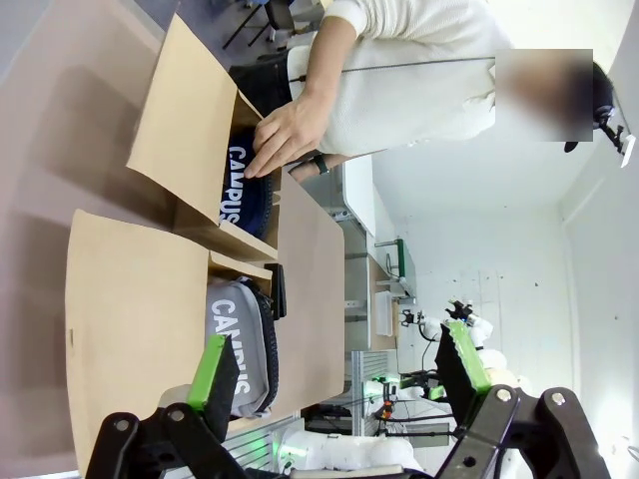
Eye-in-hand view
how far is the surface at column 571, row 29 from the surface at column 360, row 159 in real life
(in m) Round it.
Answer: 1.7 meters
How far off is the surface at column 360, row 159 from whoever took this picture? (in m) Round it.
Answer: 1.9 meters
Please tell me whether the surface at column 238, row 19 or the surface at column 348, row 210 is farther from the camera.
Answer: the surface at column 238, row 19
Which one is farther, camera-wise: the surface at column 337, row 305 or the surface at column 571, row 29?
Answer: the surface at column 571, row 29
